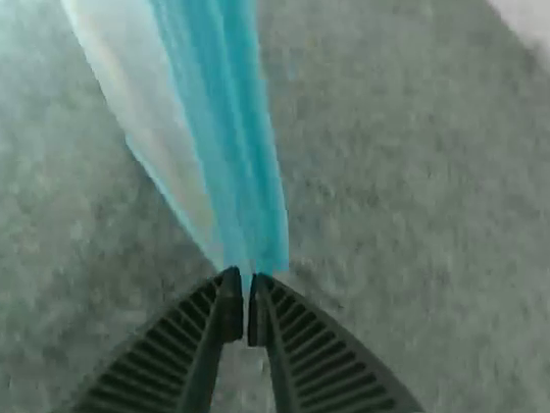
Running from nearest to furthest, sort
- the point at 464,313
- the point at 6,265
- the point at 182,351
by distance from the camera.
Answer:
the point at 182,351, the point at 6,265, the point at 464,313

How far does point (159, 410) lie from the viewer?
84 millimetres

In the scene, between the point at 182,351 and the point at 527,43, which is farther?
the point at 527,43

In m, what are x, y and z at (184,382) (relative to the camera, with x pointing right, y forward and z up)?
(-0.018, 0.091, -0.035)

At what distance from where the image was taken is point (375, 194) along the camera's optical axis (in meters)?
0.26

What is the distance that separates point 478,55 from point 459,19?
0.092 feet

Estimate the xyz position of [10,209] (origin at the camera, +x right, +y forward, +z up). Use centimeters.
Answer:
(-12.1, 21.4, -0.1)

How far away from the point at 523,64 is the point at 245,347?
26.6 centimetres

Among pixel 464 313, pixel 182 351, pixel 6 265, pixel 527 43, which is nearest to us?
pixel 182 351

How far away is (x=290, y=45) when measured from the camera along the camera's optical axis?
0.28m

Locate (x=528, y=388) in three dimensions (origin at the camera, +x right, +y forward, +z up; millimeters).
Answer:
(140, 253, -101)

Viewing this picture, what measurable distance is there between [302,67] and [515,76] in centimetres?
15.2

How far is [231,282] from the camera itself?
12.9cm

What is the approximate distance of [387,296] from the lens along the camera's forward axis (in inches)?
9.72

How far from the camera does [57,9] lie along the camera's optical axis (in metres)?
0.25

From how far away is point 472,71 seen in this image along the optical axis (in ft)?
0.99

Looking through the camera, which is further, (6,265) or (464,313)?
(464,313)

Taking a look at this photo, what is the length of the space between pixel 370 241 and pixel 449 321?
6.2cm

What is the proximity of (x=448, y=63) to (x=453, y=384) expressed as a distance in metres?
0.20

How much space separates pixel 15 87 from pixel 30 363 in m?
0.13

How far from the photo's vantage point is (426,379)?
240 mm

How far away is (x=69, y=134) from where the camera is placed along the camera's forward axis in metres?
0.23

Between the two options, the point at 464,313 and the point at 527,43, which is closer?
the point at 464,313
